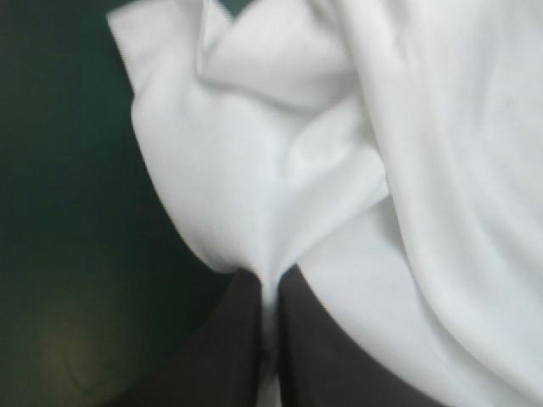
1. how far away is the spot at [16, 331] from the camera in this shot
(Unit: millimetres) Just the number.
203
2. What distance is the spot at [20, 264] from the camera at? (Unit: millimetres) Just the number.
208
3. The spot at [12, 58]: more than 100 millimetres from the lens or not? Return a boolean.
true
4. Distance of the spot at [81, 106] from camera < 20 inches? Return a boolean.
true
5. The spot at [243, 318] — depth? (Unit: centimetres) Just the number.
8.6
